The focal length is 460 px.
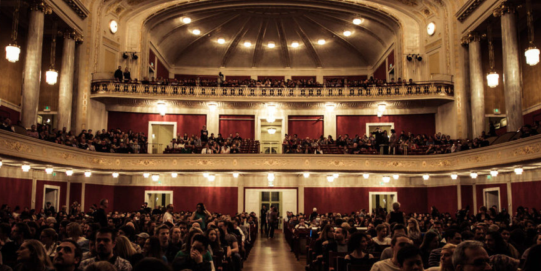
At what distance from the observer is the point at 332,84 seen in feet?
93.3

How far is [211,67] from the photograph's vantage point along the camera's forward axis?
1388 inches

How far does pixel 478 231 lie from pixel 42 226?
8777 mm

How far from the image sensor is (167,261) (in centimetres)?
658

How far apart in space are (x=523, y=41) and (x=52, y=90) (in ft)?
84.2

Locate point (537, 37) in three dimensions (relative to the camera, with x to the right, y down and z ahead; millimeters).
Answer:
(13433, -4943, 23035)

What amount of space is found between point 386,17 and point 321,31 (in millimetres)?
5163

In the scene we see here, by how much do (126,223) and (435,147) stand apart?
19326 millimetres

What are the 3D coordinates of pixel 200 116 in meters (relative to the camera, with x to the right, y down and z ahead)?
(-4.46, -1.21, 29.27)

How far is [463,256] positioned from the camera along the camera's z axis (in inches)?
136

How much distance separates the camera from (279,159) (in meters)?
23.6

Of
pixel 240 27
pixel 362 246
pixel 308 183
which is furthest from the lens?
pixel 240 27

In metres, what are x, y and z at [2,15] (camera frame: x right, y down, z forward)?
(-13.13, -5.86, 22.51)

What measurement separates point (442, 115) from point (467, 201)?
5.63m

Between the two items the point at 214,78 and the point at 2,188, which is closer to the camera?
the point at 2,188

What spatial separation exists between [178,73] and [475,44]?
2088cm

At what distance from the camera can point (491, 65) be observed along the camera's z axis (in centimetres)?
2307

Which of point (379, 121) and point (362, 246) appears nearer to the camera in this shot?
point (362, 246)

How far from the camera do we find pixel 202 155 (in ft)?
77.7

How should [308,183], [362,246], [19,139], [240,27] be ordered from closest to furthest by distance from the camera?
[362,246] → [19,139] → [308,183] → [240,27]

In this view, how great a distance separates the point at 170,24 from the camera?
100 feet

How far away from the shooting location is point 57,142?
19.8 meters

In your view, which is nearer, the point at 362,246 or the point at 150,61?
the point at 362,246
